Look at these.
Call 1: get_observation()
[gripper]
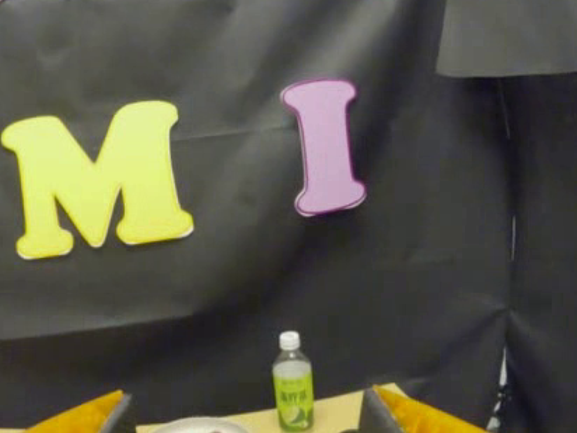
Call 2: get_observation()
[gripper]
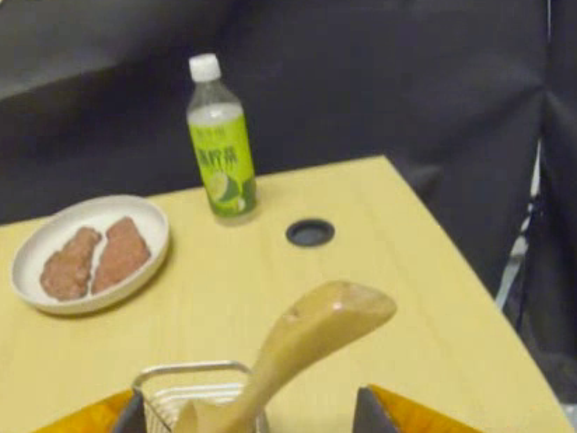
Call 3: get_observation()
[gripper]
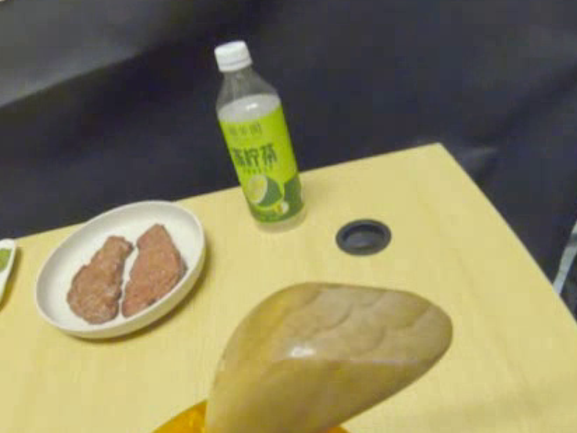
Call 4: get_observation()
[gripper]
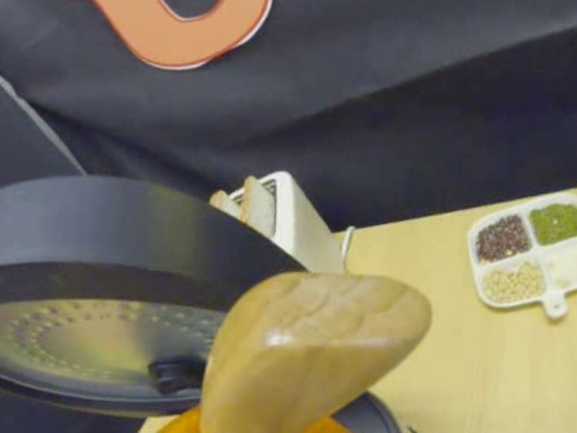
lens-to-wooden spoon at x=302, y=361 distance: 3.0 inches
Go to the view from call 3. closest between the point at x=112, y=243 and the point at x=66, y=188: the point at x=112, y=243
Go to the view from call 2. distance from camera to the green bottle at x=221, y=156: 18.9 inches
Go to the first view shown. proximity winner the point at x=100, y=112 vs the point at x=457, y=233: the point at x=100, y=112
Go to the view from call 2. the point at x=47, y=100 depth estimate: 25.0 inches
